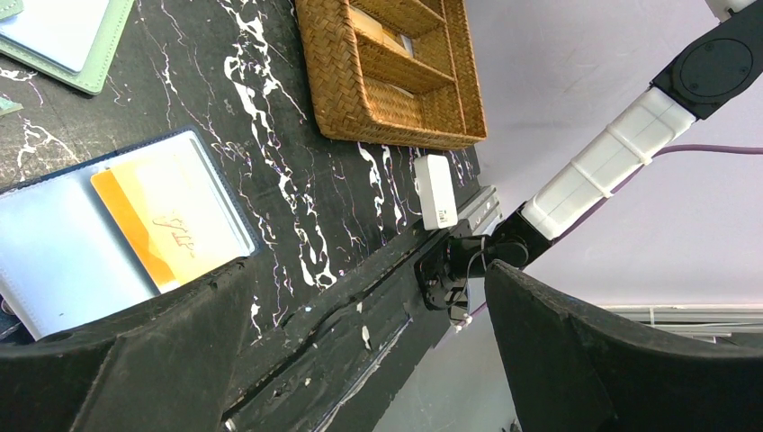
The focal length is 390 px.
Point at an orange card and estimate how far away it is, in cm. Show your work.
Position in the image: (154, 225)
Opposite edges: (125, 237), (212, 191)
Size in pixels = √((212 − 125)² + (237 − 191)²) = 98 px
Physical size ≈ 5.8 cm
Distance = focal length × physical size / size in pixels = 390 × 5.8 / 98 = 23.1 cm
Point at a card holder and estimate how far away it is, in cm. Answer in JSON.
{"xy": [54, 261], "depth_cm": 18.2}
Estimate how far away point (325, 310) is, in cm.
36.6
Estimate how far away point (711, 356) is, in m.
0.050
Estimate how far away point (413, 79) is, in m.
0.513
